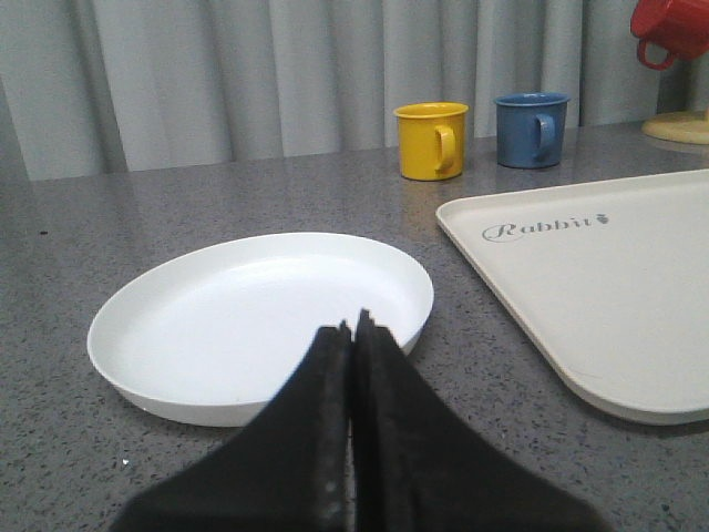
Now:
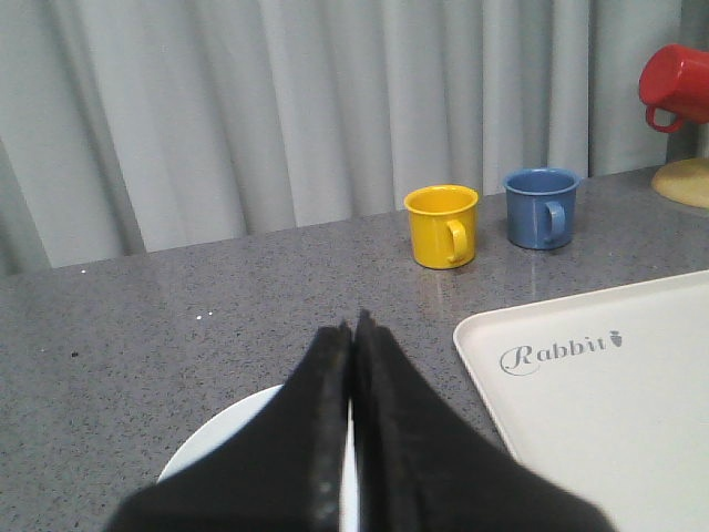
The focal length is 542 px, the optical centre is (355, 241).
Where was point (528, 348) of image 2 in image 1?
[512, 225]
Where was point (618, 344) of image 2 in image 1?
[604, 222]
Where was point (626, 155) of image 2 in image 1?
[617, 108]
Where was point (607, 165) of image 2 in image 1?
[598, 117]
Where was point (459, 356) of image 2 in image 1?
[441, 230]
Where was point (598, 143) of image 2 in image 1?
[590, 92]
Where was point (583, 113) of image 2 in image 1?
[575, 58]
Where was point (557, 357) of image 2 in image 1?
[541, 230]
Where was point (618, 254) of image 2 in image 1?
[607, 170]
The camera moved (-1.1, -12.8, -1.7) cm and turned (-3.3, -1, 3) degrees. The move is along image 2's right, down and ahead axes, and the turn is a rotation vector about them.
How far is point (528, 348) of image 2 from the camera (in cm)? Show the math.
Same point in image 1: (512, 225)
Lens distortion: small
Corrected for the turn = (512, 225) rotated by (3.3, 1, -3) degrees = (521, 185)
Shift in y = 185 - 348 = -163 px
Pixels from centre = 185 - 241 = -56 px
Depth = (focal length * move down - pixels from centre * move ahead) / shift = (542 * (-12.8) - (-56) * (-1.7)) / (-163) = (-6937.6 - 95.2) / (-163) = -7032.8 / (-163) = 43.1 cm
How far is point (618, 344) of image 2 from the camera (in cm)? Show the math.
Same point in image 1: (604, 222)
Lens distortion: small
Corrected for the turn = (604, 222) rotated by (3.3, 1, -3) degrees = (614, 177)
Shift in y = 177 - 344 = -167 px
Pixels from centre = 177 - 241 = -64 px
Depth = (focal length * move down - pixels from centre * move ahead) / shift = (542 * (-12.8) - (-64) * (-1.7)) / (-167) = (-6937.6 - 108.8) / (-167) = -7046.4 / (-167) = 42.2 cm
